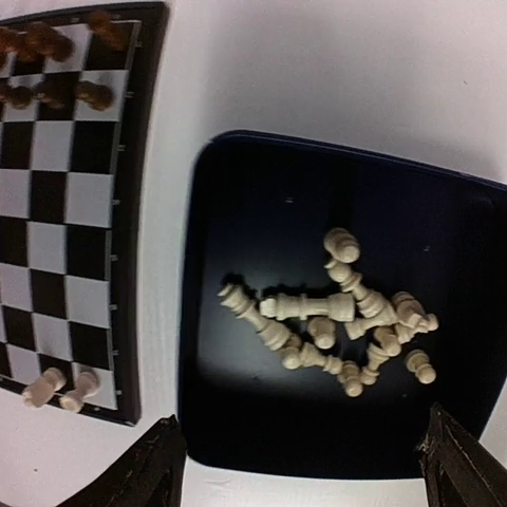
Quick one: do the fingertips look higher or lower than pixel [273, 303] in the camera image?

lower

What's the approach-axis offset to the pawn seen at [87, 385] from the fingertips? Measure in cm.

8.3

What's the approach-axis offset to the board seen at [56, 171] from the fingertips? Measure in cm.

12.9

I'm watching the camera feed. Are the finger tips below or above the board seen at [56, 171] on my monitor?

below

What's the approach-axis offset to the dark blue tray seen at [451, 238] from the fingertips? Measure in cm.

14.1

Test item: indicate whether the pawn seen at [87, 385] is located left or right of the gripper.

left

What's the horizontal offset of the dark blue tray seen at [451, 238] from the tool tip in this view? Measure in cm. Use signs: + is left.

-9.7

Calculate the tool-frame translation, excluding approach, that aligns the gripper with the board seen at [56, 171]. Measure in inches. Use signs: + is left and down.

[+5.9, -2.0]

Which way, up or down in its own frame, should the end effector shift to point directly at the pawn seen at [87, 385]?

down

